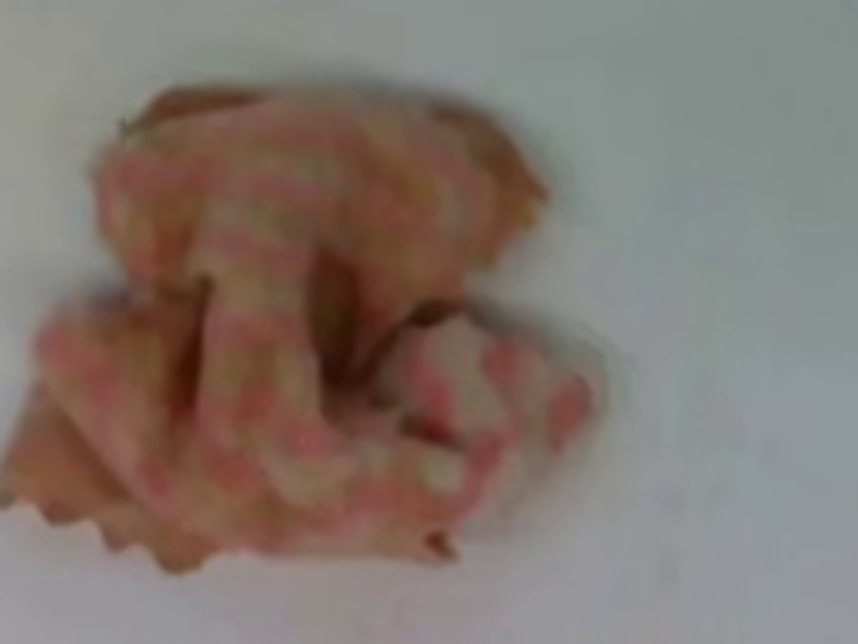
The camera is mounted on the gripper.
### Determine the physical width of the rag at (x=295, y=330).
~8.5cm

